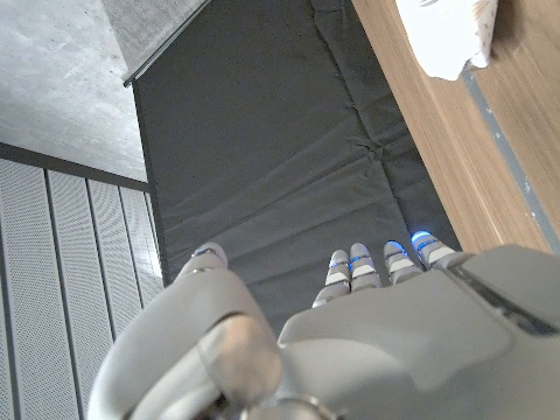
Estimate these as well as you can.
(1) Is point (379, 30) farther from the camera than point (223, 40)?
[A] Yes [B] No
Solution: [B] No
(2) Need to know the nearer one: point (251, 32) or point (497, 179).
[A] point (251, 32) [B] point (497, 179)
Solution: [B] point (497, 179)
(3) how far is it point (379, 30) to point (112, 28)
[A] 0.433 m [B] 0.921 m
Solution: [B] 0.921 m
(4) Please tell me the depth of point (119, 312) as seen from the camera.
[A] 0.786 m [B] 0.252 m [C] 0.445 m [D] 1.387 m
Solution: [D] 1.387 m
(5) Which is farther away in this picture, point (12, 281) or point (112, 28)?
[A] point (12, 281) [B] point (112, 28)
Solution: [A] point (12, 281)
(6) How much distance lies between point (12, 281) and point (223, 40), point to point?
[A] 2.439 m [B] 1.186 m [C] 5.018 m [D] 10.321 m
Solution: [B] 1.186 m
(7) Tell me the distance between point (497, 179) and point (251, 32).
[A] 0.798 m [B] 1.661 m [C] 1.151 m
Solution: [A] 0.798 m
